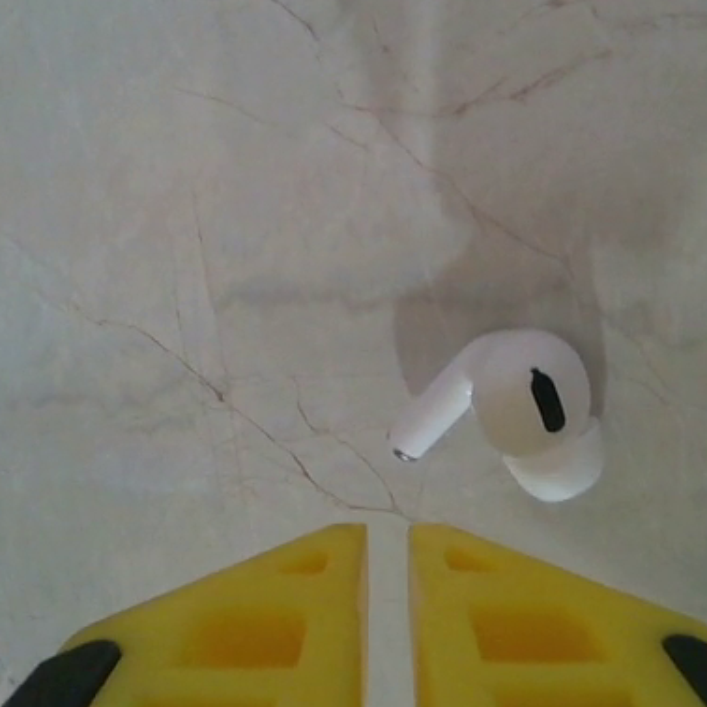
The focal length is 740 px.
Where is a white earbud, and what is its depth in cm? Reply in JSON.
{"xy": [522, 380], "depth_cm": 9.6}
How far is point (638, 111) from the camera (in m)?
0.089
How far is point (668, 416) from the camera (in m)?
0.093
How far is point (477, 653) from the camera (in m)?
0.061
